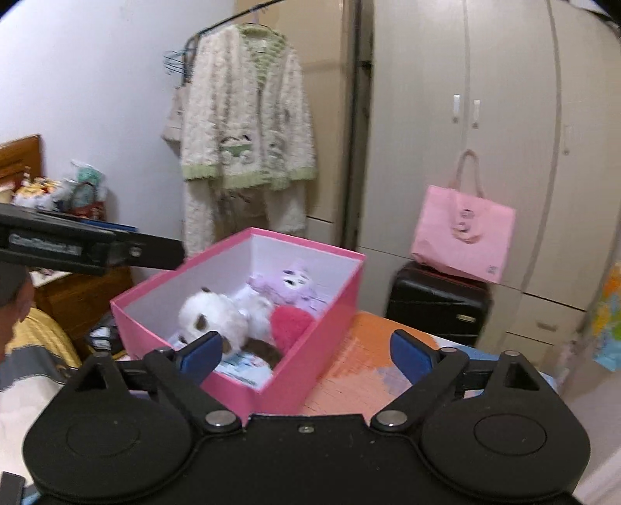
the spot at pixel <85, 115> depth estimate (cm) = 89.7
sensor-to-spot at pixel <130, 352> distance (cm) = 28.8
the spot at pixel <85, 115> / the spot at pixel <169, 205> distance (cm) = 71.1
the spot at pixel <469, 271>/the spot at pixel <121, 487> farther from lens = spot at pixel <469, 271>
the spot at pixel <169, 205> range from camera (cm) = 145.9
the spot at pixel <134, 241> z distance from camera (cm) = 12.7
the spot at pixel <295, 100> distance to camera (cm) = 101.4
